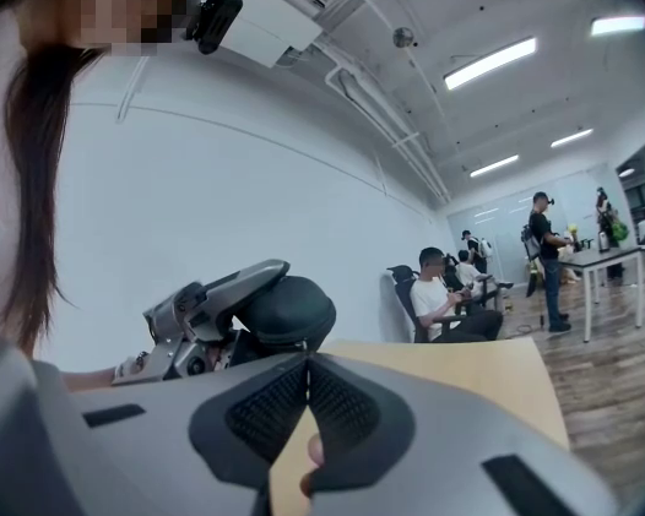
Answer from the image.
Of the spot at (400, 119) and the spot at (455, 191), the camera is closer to the spot at (400, 119).
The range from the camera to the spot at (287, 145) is 126 cm.
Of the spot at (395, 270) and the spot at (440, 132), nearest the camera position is the spot at (395, 270).
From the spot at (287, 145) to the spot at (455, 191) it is 512 cm.
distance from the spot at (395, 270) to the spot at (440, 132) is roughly 367 cm
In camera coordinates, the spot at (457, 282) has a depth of 236 cm.
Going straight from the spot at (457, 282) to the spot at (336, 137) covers 251 cm.
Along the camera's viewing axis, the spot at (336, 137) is 184 cm out.
